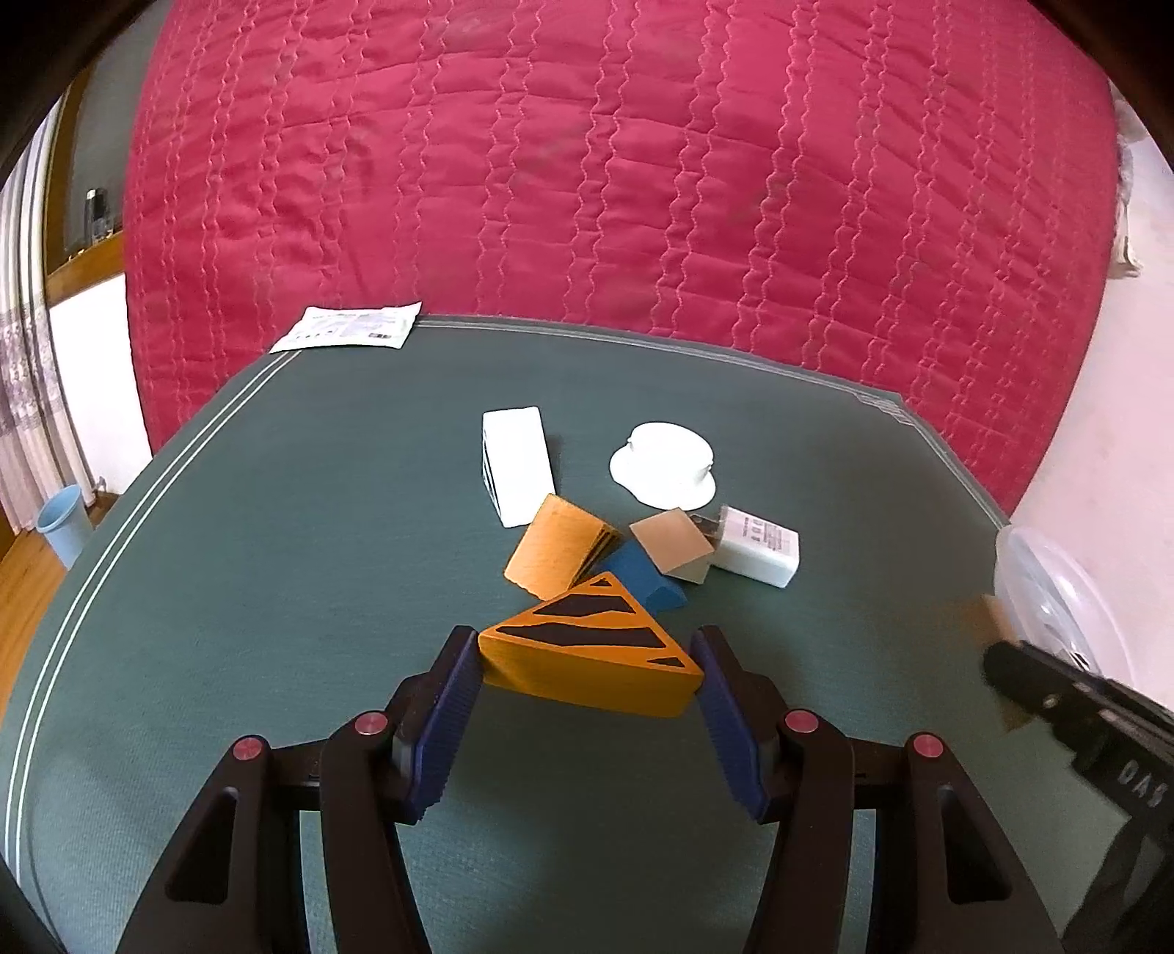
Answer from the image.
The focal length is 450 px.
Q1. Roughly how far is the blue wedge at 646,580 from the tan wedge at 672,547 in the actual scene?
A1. Around 19 millimetres.

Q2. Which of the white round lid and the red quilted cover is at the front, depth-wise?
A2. The white round lid.

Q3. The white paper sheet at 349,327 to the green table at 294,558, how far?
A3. Around 312 millimetres.

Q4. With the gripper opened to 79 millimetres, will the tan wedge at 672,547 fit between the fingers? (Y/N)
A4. Y.

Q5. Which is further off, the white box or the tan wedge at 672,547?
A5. The white box.

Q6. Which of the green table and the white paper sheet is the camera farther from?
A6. The white paper sheet.

